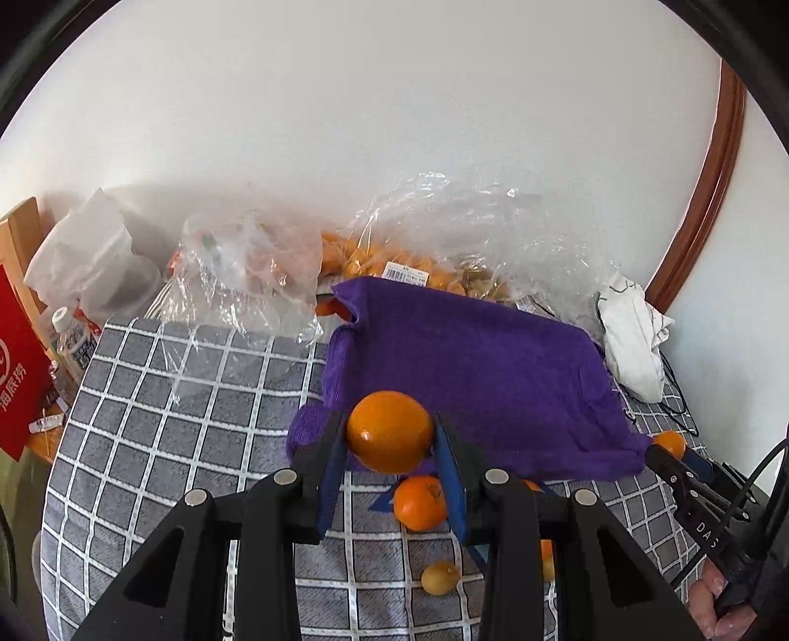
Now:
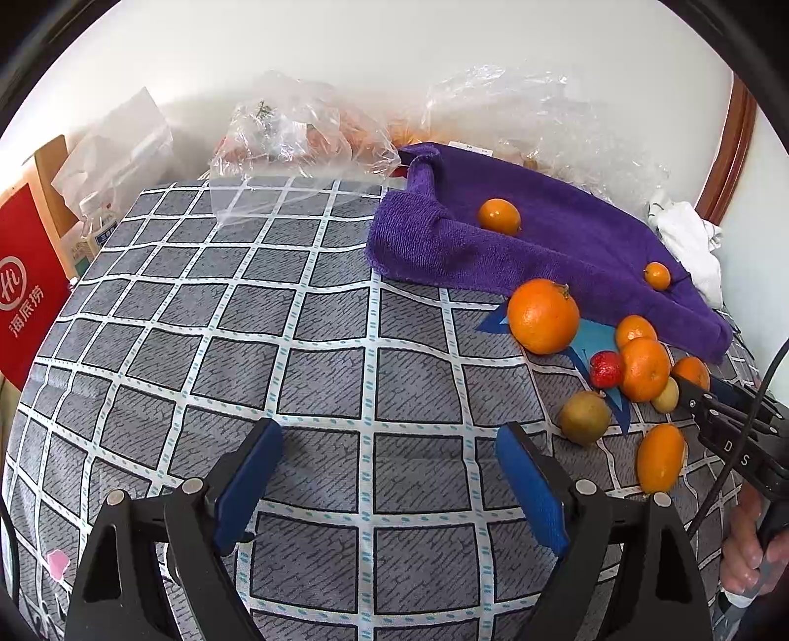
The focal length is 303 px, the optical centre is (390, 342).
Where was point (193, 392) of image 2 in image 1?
hidden
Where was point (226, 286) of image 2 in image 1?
[189, 467]
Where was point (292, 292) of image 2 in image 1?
[236, 478]
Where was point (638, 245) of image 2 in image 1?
[572, 356]
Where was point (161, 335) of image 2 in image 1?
[150, 504]
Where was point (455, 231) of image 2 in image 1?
hidden
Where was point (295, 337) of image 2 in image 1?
hidden
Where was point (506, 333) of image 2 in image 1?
[391, 512]
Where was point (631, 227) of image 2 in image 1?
[567, 338]
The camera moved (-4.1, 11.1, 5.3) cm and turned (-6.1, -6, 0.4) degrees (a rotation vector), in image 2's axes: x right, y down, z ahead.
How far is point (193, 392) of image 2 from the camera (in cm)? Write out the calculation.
In image 1: hidden, so can't triangulate
Depth by eye: about 11.5 cm
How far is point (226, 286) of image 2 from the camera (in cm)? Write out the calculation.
In image 1: (189, 467)
Lens distortion: too large to triangulate
Depth by eye: about 15.9 cm
